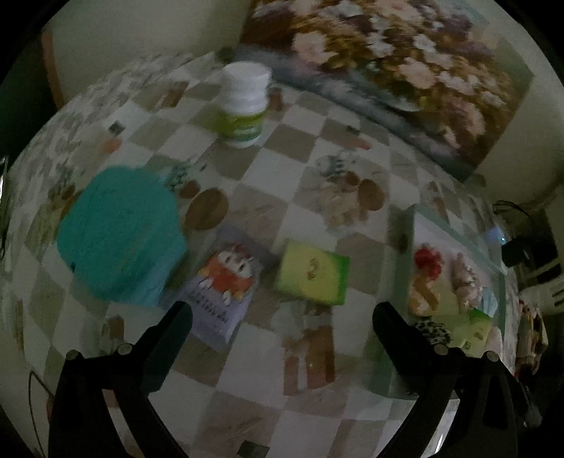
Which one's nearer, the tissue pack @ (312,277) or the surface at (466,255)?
The tissue pack @ (312,277) is in front.
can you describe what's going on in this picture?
a table covered with a patterned cloth has a few things spread over it, including a rounded teal object, a packet with a red character on it, a small green and yellow pack and a white-topped container. a green tray of small colourful items sits on the right, and there's a floral picture at the back. two dark gripper fingers reach in from the bottom.
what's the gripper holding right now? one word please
nothing
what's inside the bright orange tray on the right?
the tray is actually green, and it holds a jumble of small colourful items.
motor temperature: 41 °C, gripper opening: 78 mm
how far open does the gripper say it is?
the gripper opening reads 78 mm.
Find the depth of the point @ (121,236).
Looks like 9.8 cm.
